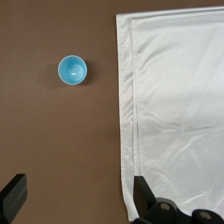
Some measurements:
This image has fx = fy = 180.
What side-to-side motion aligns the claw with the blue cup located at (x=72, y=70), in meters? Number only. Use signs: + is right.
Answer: -0.050
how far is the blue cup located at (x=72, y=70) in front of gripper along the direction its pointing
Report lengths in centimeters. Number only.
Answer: 40.6
